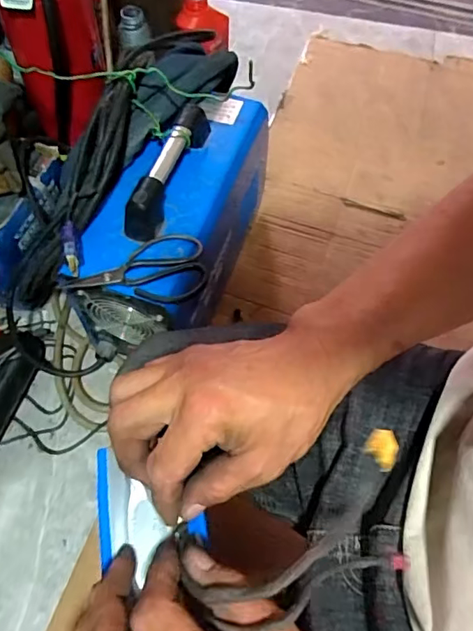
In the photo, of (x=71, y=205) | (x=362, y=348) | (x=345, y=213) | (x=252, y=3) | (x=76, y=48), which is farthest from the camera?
(x=252, y=3)

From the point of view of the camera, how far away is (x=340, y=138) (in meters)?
1.03

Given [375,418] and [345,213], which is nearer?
[375,418]

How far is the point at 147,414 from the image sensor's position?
1.069 ft

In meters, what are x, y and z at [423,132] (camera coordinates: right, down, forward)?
(0.377, -0.371, 1.048)

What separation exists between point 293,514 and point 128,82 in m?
0.50

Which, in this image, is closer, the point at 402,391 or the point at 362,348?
the point at 362,348

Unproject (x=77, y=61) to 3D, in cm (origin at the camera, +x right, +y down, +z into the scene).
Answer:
(-21.8, -35.0, 68.8)

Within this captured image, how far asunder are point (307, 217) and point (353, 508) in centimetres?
61.1

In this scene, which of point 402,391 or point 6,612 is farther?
point 6,612

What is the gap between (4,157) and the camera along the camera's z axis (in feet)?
2.18

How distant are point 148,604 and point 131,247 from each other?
414mm

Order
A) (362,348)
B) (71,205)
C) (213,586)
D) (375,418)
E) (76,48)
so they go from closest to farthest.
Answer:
(213,586) < (362,348) < (375,418) < (71,205) < (76,48)

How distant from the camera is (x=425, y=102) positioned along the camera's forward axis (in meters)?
1.08

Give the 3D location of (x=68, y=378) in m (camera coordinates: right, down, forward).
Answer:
(-0.249, 0.091, 0.770)

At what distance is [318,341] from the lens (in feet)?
1.10

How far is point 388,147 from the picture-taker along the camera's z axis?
1020 millimetres

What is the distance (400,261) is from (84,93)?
1.990 ft

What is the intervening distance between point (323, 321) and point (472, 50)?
1131 mm

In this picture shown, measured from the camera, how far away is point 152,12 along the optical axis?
0.93 meters

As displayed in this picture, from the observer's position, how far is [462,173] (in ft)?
3.23

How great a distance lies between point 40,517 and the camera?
707 millimetres

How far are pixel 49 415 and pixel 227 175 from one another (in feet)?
1.40
